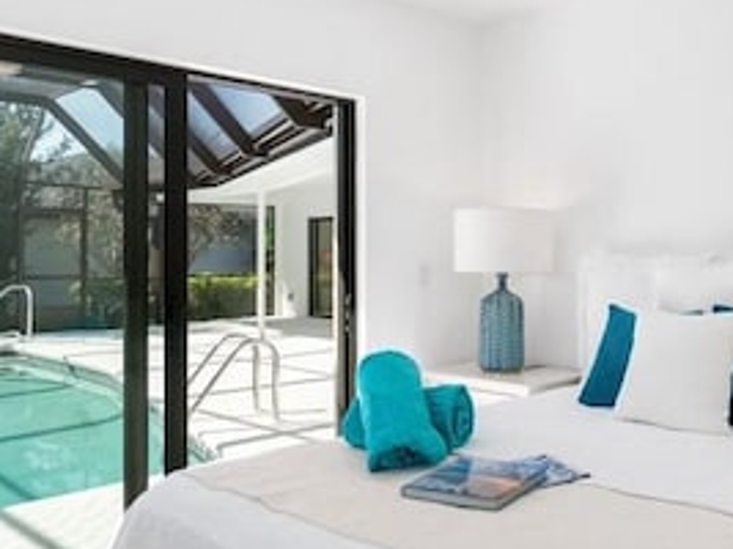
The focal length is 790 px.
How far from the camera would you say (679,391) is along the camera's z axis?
2280 millimetres

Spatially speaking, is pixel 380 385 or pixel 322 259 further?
pixel 322 259

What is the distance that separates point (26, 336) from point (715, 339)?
235 centimetres

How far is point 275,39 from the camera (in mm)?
3506

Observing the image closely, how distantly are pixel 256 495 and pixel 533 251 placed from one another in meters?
2.04

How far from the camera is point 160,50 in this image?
322 centimetres

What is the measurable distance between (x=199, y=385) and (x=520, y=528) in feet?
6.98

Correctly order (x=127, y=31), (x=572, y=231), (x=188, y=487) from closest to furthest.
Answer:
(x=188, y=487), (x=127, y=31), (x=572, y=231)

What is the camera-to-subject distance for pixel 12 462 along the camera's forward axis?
317 cm

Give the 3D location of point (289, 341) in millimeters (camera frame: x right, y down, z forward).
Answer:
(-306, 303, 3785)

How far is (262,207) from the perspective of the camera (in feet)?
12.1

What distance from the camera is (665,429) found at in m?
2.29

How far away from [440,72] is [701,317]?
2192mm

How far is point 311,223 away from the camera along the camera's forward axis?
3856 millimetres

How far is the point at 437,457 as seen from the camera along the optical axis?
209 centimetres

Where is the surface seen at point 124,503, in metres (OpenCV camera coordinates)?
(-0.86, 0.86, 3.32)

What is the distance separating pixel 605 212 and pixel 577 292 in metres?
0.40

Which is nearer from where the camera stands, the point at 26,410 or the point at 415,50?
the point at 26,410

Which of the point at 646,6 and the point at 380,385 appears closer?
the point at 380,385

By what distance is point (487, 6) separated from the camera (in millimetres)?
3893

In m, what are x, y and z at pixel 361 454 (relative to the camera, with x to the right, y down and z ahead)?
(0.01, 0.50, 2.26)

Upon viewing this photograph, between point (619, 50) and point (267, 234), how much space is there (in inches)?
71.0

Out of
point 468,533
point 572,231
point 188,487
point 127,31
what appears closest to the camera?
point 468,533
